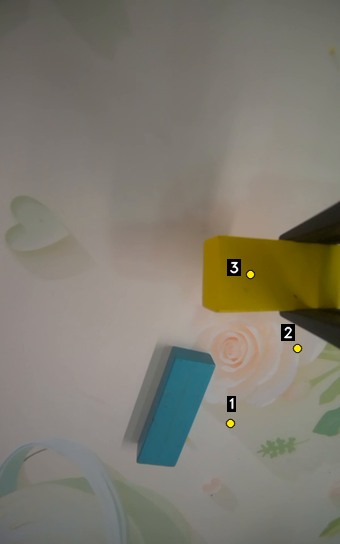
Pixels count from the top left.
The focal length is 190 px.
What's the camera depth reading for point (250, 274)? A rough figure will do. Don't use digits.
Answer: Seven centimetres.
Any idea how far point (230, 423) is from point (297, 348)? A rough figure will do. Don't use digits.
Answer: Nine centimetres.
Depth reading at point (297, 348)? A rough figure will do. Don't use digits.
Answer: Sixteen centimetres.
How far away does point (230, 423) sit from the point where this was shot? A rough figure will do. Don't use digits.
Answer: Seventeen centimetres.
